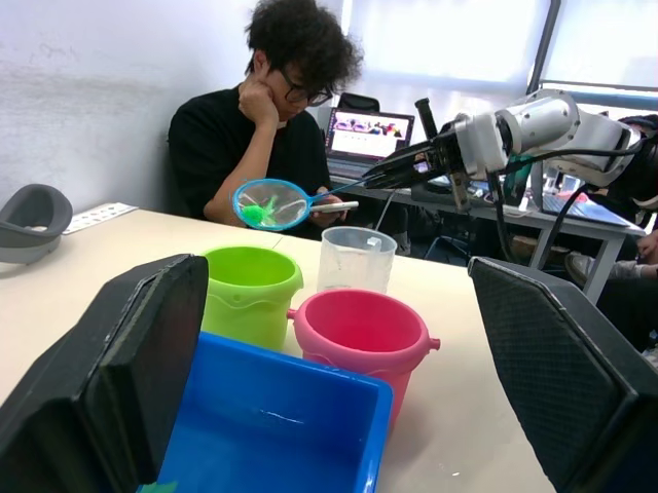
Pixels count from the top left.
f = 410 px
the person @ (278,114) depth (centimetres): 92.8
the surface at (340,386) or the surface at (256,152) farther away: surface at (256,152)
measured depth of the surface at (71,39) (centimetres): 73.5
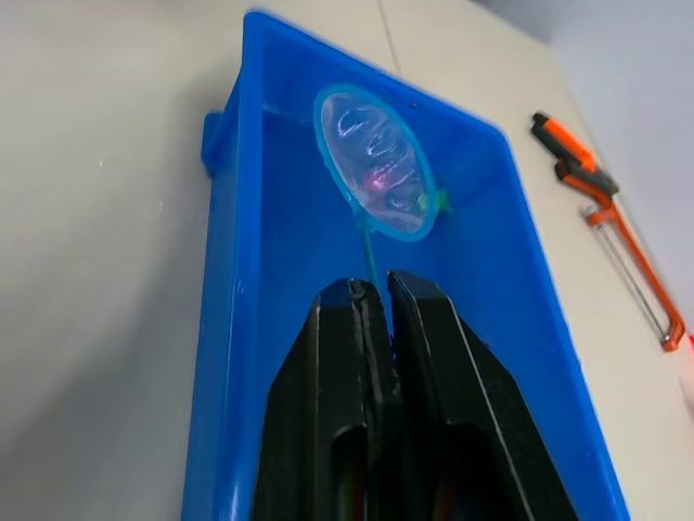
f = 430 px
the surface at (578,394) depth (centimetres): 22.8
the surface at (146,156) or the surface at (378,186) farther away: surface at (146,156)
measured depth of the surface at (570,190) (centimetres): 56.1
